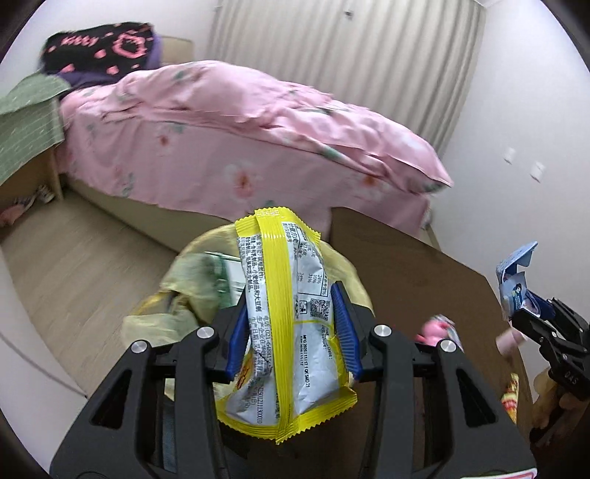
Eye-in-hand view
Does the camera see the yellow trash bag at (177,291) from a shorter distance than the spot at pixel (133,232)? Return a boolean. true
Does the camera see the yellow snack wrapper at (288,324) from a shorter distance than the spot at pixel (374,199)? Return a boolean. true
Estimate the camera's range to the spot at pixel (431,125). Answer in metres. The depth is 1.741 m.
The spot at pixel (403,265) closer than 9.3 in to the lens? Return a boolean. false
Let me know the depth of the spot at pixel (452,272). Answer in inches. It's about 17.4 in away.
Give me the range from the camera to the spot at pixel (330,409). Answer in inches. The depth is 3.4 in.
